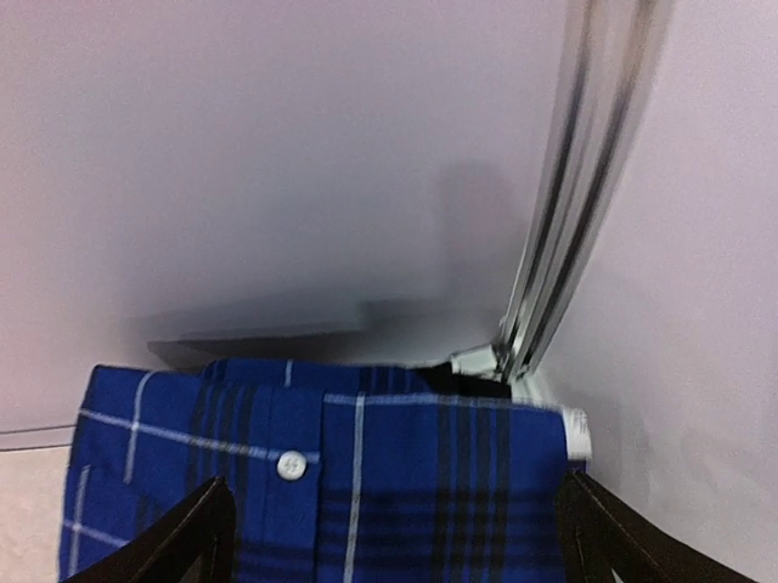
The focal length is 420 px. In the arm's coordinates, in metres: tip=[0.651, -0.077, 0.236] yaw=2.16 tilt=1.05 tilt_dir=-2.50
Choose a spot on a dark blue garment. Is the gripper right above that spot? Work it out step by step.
Dark blue garment: at (422, 486)
Where the gripper would land: (414, 522)
Offset right in the picture ≈ 0.005 m
Offset up in the picture ≈ 0.016 m
Picture right, in the arm's axes = (cos(yaw), sin(yaw)) = (cos(2.16), sin(2.16)) = (-0.556, 0.831)
Picture up, in the arm's axes = (-sin(yaw), cos(yaw)) = (-0.831, -0.556)
Move = offset right × picture right + offset up × picture up = 0.005 × (-0.556, 0.831) + 0.016 × (-0.831, -0.556) = (-0.016, -0.005) m
Target = tip + move = (0.651, -0.077) + (-0.016, -0.005) = (0.635, -0.082) m
Length of the move = √((-0.016)² + (-0.005)²) = 0.017 m
Lined up (within 0.02 m)? 0.017 < 0.02, so yes
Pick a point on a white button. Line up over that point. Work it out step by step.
White button: at (293, 462)
Where the gripper would land: (414, 522)
Offset right in the picture ≈ -0.053 m
Offset up in the picture ≈ 0.027 m
Picture right, in the arm's axes = (cos(yaw), sin(yaw)) = (cos(2.16), sin(2.16)) = (-0.556, 0.831)
Picture up, in the arm's axes = (-sin(yaw), cos(yaw)) = (-0.831, -0.556)
Move = offset right × picture right + offset up × picture up = -0.053 × (-0.556, 0.831) + 0.027 × (-0.831, -0.556) = (0.007, -0.059) m
Target = tip + move = (0.651, -0.077) + (0.007, -0.059) = (0.658, -0.136) m
Length of the move = √(0.007² + (-0.059)²) = 0.059 m
Lined up already (within 0.02 m)? 0.059 ≥ 0.02, so no
